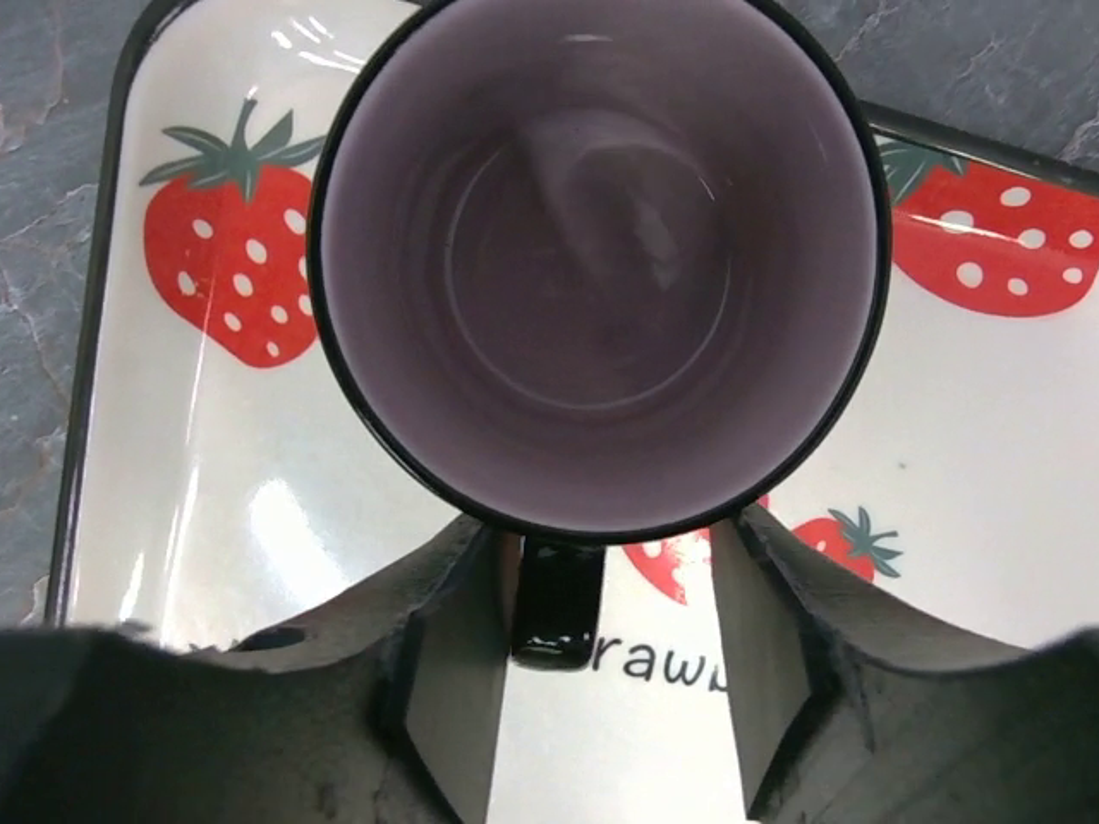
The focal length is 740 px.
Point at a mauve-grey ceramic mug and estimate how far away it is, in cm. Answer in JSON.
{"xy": [598, 224], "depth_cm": 12.6}
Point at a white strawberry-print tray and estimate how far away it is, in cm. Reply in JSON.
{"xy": [1079, 471], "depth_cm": 22.1}
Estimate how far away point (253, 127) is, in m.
0.182
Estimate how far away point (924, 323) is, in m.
0.208
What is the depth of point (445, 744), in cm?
8.8
